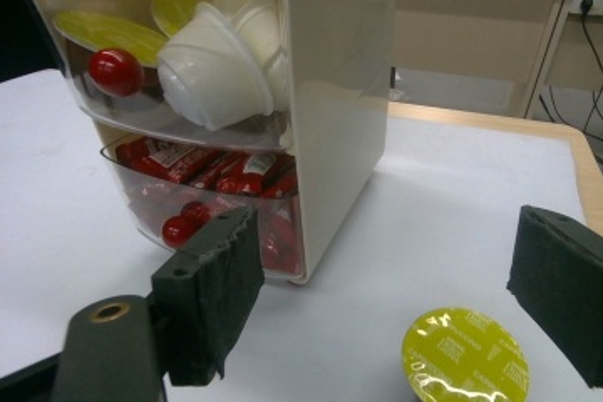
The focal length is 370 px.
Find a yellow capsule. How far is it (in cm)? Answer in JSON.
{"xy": [464, 354], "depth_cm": 15.6}
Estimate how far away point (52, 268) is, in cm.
23.8
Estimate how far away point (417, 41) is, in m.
1.50
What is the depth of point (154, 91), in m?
0.16
